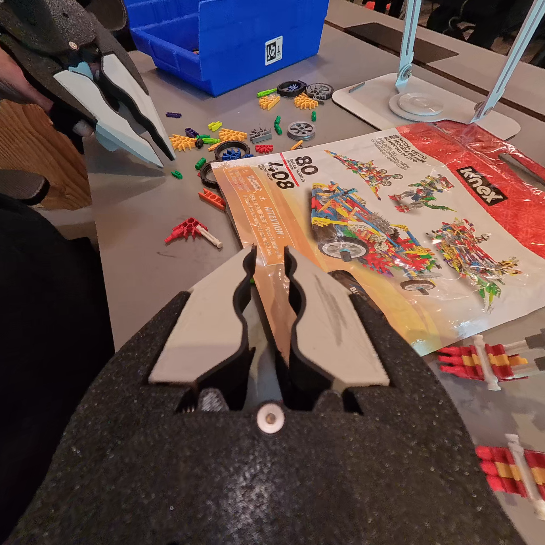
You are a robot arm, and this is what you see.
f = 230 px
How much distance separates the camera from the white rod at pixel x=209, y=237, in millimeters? 216 millimeters
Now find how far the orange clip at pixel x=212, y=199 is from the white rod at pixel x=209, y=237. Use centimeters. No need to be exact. 6 centimeters
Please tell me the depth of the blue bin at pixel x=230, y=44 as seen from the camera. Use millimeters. 335 millimeters
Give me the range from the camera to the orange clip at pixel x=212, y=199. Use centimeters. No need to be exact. 25 centimeters
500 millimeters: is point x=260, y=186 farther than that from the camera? no
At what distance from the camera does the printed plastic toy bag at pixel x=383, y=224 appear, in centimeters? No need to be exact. 22 centimeters
